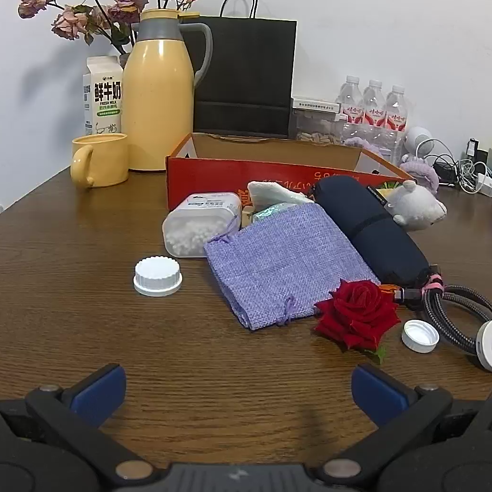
Not the length, the width: how wide is the ridged white lid seen at (x=158, y=275)? I need it in inches. Answer: 1.5
Do you think the ridged white lid seen at (x=158, y=275) or the yellow jug seen at (x=160, y=80) is closer to the camera? Answer: ridged white lid
Of the two, the yellow mug seen at (x=100, y=158) and the milk carton seen at (x=102, y=82), which one is farther back? Answer: milk carton
How far does the red cardboard box seen at (x=208, y=164) lie from the point of view of this shot? I need it in inches. Answer: 15.9
